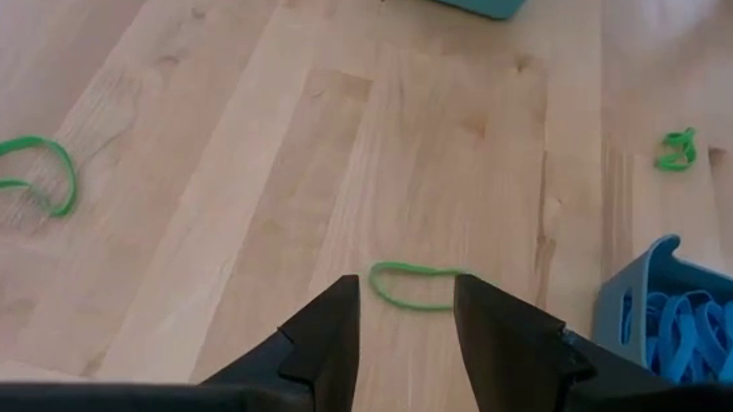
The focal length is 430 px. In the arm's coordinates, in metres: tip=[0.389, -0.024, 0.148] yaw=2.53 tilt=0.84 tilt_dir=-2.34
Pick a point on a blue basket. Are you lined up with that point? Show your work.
Blue basket: at (644, 275)
Going straight down, the gripper lands at: (342, 382)
Offset right in the picture ≈ 0.153 m
Offset up in the picture ≈ 0.048 m
Picture right, in the arm's axes = (cos(yaw), sin(yaw)) = (cos(2.53), sin(2.53)) = (-0.819, 0.574)
Picture up, in the arm's axes = (-sin(yaw), cos(yaw)) = (-0.574, -0.819)
Move = offset right × picture right + offset up × picture up = 0.153 × (-0.819, 0.574) + 0.048 × (-0.574, -0.819) = (-0.153, 0.049) m
Goal = tip + move = (0.389, -0.024) + (-0.153, 0.049) = (0.236, 0.025) m
Length of the move = √((-0.153)² + 0.049²) = 0.161 m
Lined up (within 0.02 m)? 0.161 ≥ 0.02, so no
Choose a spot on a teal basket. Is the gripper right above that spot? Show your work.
Teal basket: at (499, 7)
Going straight down, the gripper lands at: (342, 382)
Offset right in the picture ≈ 0.122 m
Offset up in the picture ≈ 0.297 m
Picture right, in the arm's axes = (cos(yaw), sin(yaw)) = (cos(2.53), sin(2.53)) = (-0.819, 0.574)
Picture up, in the arm's axes = (-sin(yaw), cos(yaw)) = (-0.574, -0.819)
Move = offset right × picture right + offset up × picture up = 0.122 × (-0.819, 0.574) + 0.297 × (-0.574, -0.819) = (-0.270, -0.173) m
Goal = tip + move = (0.389, -0.024) + (-0.270, -0.173) = (0.119, -0.197) m
Length of the move = √((-0.270)² + (-0.173)²) = 0.321 m
Lined up (within 0.02 m)? 0.321 ≥ 0.02, so no
